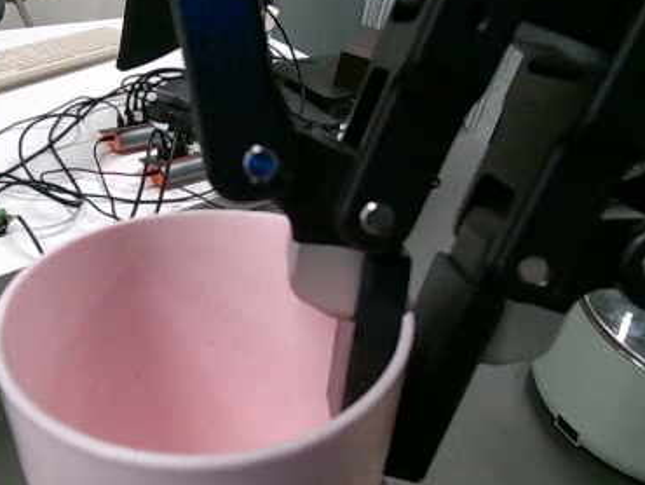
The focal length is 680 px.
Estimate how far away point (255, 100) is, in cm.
10.2
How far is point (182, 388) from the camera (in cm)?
14.4
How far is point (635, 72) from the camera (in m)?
0.097
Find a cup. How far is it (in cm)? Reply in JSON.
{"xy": [206, 459], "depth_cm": 8.0}
